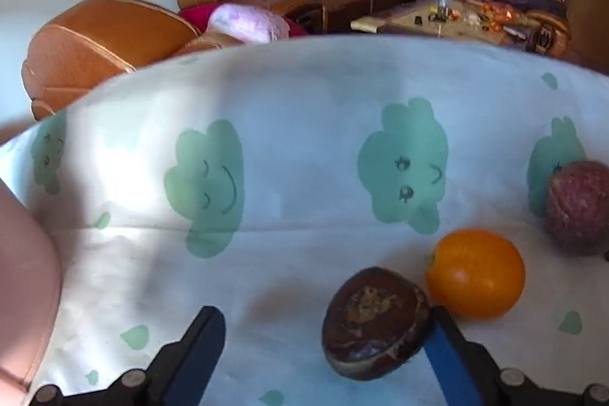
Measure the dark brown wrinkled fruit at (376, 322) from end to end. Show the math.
Actual span ≈ 3.9 cm
Opposite edges: (336, 372), (410, 281)
Span in pixels = √((410 - 336)² + (372 - 281)²) = 117 px
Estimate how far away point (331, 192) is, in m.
0.15
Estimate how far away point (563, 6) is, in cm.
212.1
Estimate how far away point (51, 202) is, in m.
0.16
